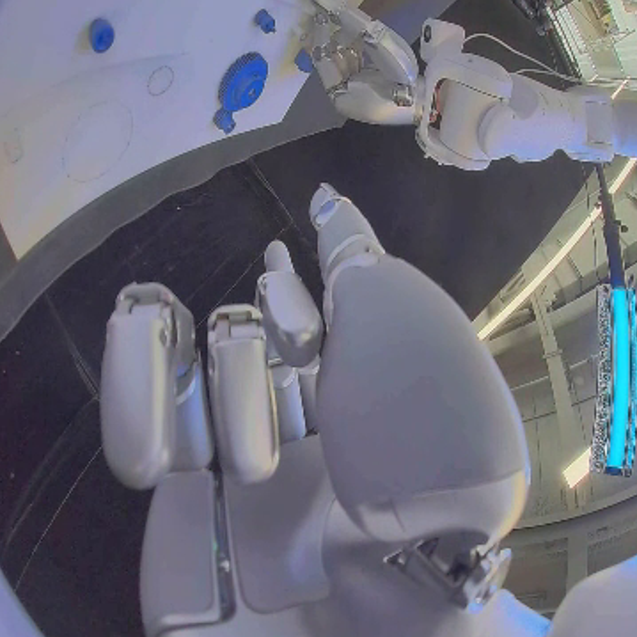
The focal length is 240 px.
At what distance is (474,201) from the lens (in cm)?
93.0

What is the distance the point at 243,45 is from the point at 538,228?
1.51 meters

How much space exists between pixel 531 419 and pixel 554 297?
1.33 meters

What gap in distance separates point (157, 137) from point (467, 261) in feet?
4.19

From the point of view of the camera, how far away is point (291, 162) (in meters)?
0.88

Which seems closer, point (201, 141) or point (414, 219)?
point (201, 141)

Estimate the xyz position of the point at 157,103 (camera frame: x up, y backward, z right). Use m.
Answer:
(0.140, -0.146, -0.144)

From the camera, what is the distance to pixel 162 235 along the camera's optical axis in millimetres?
630

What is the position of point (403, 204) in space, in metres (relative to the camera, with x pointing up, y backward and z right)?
(0.414, -0.990, 0.385)

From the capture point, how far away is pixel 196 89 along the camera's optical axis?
0.17 meters

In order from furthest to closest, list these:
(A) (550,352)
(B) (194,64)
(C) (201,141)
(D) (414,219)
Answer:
(A) (550,352)
(D) (414,219)
(C) (201,141)
(B) (194,64)

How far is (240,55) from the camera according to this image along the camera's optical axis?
0.17 metres

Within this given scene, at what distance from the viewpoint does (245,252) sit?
2.663ft

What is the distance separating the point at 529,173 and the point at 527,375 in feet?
7.04

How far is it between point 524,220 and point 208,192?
147.5 cm

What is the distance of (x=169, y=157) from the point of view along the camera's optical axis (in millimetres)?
215

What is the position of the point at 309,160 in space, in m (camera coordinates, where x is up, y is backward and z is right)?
(0.528, -0.916, -0.047)

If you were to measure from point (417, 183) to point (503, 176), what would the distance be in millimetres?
462

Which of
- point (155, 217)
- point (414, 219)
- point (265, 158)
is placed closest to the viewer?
point (155, 217)

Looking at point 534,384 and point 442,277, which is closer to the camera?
point 442,277

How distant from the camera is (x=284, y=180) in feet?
2.87

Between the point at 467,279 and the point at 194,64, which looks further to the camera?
the point at 467,279

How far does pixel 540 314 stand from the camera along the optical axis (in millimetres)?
1949
